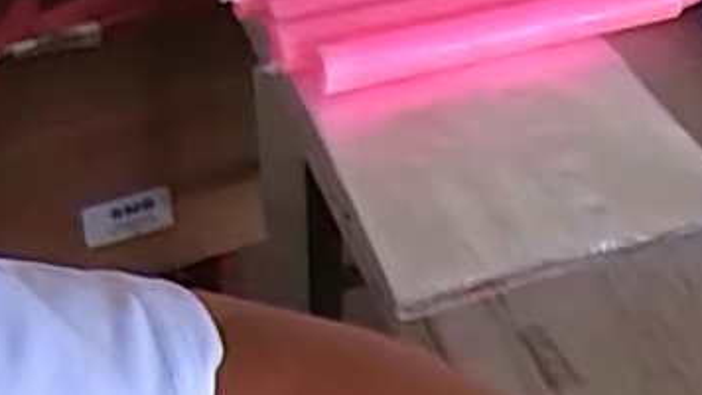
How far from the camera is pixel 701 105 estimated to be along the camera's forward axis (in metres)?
0.597

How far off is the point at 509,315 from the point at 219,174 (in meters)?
0.648

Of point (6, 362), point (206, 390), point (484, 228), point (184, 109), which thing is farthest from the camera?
point (184, 109)

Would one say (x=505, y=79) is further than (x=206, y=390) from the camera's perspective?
Yes

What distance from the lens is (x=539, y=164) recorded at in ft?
1.789

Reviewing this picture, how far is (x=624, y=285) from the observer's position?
0.499 metres

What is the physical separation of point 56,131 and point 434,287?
62.7 centimetres

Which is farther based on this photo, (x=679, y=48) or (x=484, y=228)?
(x=679, y=48)

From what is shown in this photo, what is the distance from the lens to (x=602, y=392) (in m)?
0.465

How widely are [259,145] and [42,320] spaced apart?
2.536 feet

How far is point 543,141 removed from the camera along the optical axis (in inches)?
21.95

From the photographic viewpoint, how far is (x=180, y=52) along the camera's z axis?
969 mm

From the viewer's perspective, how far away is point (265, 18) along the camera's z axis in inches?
24.21

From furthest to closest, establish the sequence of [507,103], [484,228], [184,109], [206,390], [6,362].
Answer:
[184,109] → [507,103] → [484,228] → [206,390] → [6,362]

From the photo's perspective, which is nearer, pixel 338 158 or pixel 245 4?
pixel 338 158

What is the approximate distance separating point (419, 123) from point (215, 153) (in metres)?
0.525

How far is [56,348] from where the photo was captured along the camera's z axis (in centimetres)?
30.3

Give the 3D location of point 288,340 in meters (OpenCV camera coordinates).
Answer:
(-0.018, 0.040, 0.354)

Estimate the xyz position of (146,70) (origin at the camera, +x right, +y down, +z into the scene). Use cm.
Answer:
(-16.4, -10.2, 99.5)

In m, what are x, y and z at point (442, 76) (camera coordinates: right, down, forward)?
(0.044, -0.059, 0.603)

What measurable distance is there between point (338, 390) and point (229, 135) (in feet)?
2.368

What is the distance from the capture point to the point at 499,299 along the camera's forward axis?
49.6cm

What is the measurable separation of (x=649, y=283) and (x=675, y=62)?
162 mm
